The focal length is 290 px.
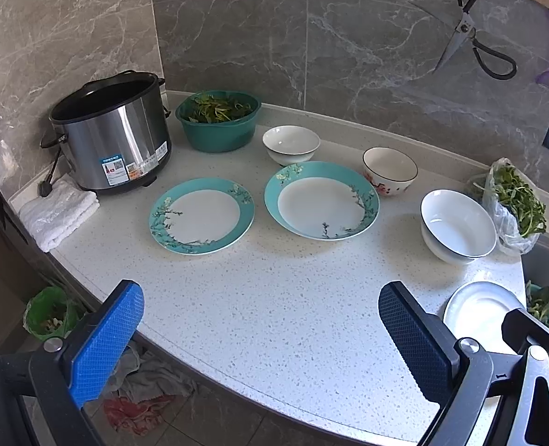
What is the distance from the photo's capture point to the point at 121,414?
86.7cm

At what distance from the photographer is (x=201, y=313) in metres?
0.376

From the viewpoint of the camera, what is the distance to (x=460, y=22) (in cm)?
32.7

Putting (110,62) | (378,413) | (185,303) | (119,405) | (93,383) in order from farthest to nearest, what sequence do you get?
(119,405), (110,62), (185,303), (378,413), (93,383)

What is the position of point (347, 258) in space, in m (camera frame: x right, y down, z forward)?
(0.116, 0.057, 0.440)

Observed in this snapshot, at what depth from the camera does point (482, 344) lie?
0.320 metres

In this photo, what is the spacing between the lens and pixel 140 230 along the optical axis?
475 millimetres

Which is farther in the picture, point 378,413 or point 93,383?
point 378,413

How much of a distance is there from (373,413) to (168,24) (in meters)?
0.937

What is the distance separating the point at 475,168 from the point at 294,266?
47.8 cm

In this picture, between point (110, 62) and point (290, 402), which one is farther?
point (110, 62)

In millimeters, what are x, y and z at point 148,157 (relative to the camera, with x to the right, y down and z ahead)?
(-244, -125, 507)

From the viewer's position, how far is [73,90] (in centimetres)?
49.8

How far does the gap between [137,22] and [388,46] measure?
0.633 meters

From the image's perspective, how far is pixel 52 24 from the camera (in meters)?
0.354

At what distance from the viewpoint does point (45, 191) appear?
488mm

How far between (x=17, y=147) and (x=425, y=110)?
89.3 cm

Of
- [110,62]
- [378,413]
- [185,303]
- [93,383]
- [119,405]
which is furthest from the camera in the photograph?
[119,405]

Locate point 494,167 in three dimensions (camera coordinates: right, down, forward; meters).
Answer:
(0.466, -0.106, 0.460)

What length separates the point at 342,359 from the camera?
13.07 inches

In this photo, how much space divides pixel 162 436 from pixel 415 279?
3.612 feet

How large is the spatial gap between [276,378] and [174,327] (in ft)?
0.503

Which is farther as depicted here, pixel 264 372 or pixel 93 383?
pixel 264 372
